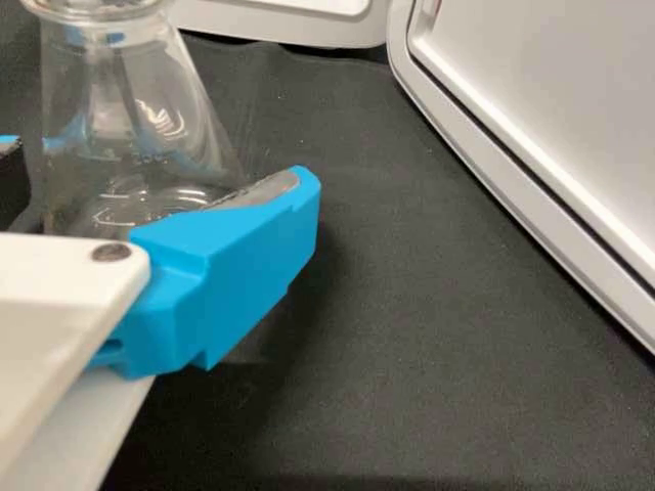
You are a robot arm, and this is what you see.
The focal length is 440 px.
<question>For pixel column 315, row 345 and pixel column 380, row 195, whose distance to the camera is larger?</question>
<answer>pixel column 380, row 195</answer>
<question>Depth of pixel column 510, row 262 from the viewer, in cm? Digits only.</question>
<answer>21.3</answer>
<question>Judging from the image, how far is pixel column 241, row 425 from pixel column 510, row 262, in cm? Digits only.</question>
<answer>14.2</answer>
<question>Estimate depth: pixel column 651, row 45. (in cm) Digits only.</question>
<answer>15.6</answer>
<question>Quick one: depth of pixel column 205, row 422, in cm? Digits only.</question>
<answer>14.9</answer>
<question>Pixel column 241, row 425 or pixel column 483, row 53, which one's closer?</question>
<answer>pixel column 241, row 425</answer>
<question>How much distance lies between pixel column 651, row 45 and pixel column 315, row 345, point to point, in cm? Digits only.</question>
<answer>16.1</answer>
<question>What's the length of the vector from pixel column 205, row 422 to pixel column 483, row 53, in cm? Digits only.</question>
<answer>21.7</answer>
